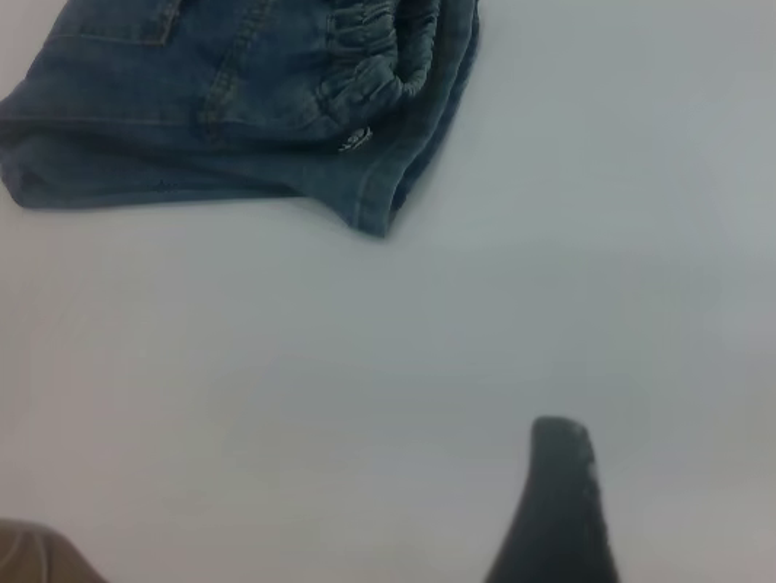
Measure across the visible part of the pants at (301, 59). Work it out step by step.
Physical size ~ 25.6 cm
Edge pixels: (47, 40), (468, 73)
Size in pixels = sqrt((468 - 47)**2 + (73 - 40)**2) = 422 px
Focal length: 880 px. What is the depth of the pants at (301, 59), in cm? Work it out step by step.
Distance = focal length * physical size / size in pixels = 880 * 25.6 / 422 = 53.4 cm
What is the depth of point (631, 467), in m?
0.401
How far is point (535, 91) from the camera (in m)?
0.523
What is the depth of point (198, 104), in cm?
51.7
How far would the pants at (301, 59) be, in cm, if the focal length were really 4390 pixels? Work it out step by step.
Distance = focal length * physical size / size in pixels = 4390 * 25.6 / 422 = 266.3 cm
